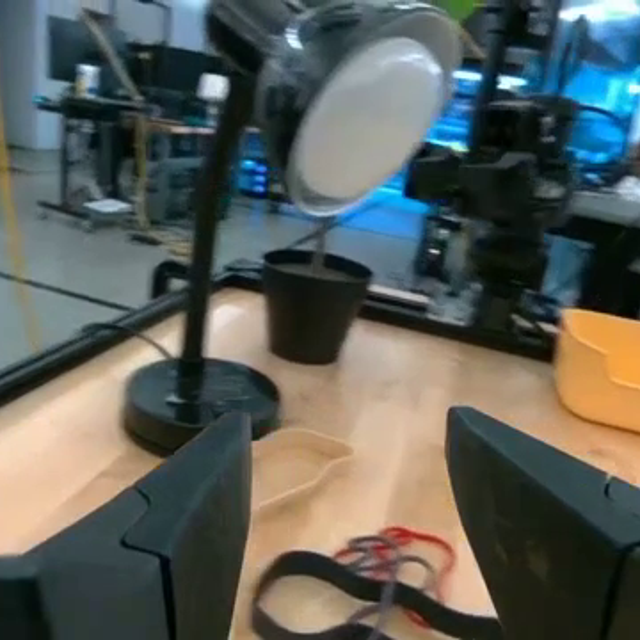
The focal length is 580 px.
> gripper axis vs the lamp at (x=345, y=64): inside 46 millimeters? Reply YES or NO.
NO
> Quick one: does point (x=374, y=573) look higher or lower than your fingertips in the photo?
Lower
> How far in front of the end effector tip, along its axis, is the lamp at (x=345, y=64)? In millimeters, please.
About 216 millimeters
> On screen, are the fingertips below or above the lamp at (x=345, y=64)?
Below
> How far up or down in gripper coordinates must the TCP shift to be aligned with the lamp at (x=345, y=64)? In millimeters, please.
80 millimeters up
